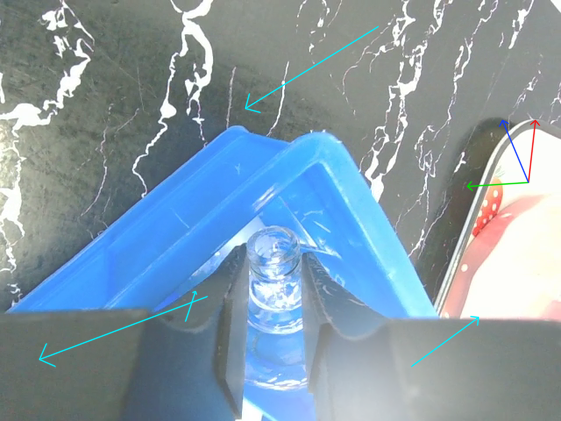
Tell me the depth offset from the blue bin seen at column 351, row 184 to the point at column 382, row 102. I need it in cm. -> 9.7
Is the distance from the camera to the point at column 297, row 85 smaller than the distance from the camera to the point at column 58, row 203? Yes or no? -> no
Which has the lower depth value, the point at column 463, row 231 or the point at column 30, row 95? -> point at column 30, row 95
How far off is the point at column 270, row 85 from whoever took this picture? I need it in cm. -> 18.0
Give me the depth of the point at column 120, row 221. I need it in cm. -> 16.6
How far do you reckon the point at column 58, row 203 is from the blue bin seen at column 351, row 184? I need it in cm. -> 13.2
